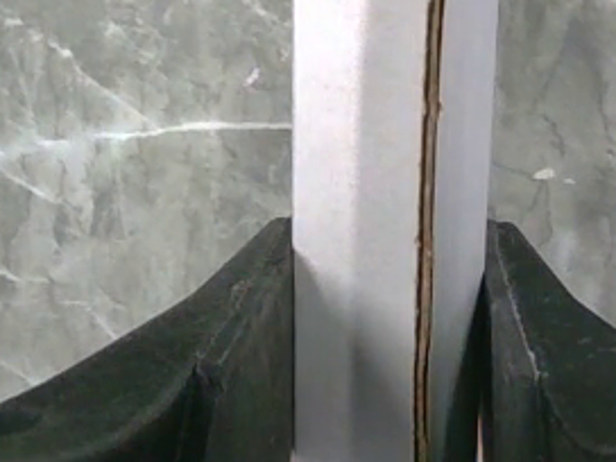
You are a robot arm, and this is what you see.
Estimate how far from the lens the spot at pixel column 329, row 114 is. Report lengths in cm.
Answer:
roughly 12.1 cm
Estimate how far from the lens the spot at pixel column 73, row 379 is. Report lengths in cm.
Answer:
roughly 9.3 cm
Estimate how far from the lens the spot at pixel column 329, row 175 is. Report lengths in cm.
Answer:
roughly 12.3 cm
